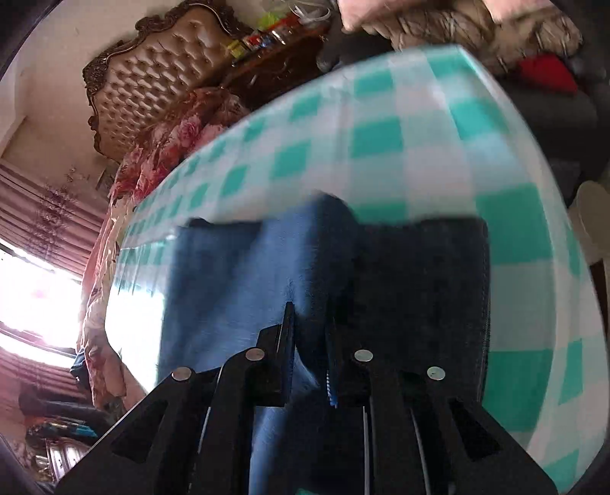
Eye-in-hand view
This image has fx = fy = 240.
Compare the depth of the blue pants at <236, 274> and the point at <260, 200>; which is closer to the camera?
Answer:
The blue pants at <236, 274>.
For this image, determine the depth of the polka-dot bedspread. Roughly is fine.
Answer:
This photo doesn't show any polka-dot bedspread.
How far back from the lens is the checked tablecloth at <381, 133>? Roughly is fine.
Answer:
About 8 in.
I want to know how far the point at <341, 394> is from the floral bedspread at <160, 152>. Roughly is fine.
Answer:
About 49 in.
